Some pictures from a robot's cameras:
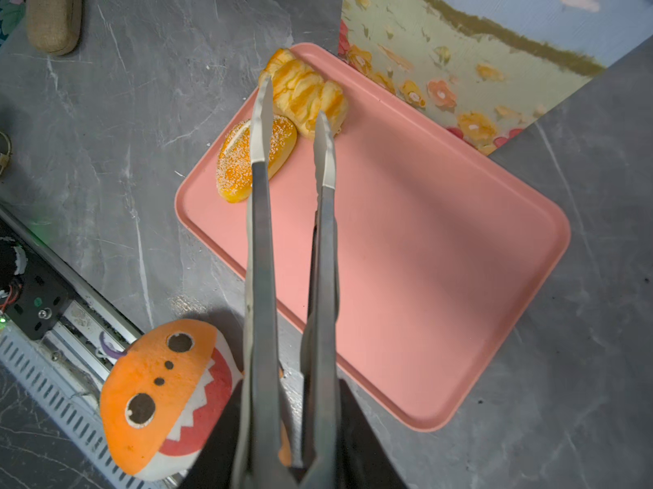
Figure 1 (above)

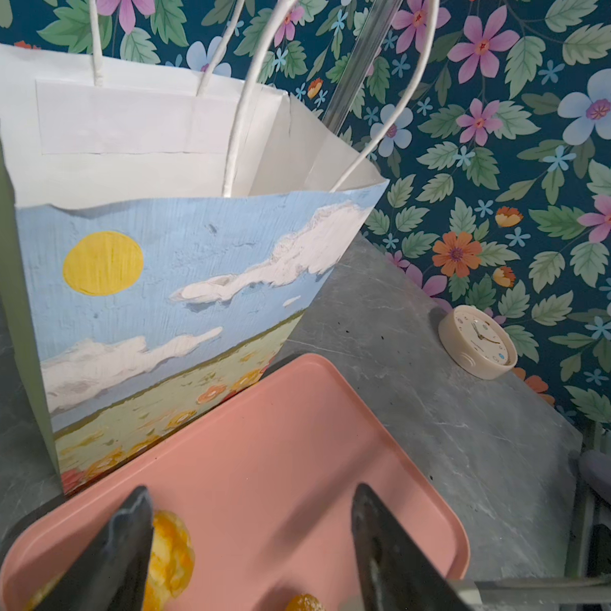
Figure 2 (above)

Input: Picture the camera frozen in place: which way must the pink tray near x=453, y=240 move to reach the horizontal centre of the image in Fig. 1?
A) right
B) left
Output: B
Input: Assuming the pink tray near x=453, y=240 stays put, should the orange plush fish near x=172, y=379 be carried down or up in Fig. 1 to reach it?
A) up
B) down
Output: A
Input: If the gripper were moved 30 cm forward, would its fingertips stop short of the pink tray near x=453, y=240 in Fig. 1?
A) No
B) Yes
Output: A
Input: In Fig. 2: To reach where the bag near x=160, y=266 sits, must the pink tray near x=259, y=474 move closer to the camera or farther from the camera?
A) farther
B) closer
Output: B
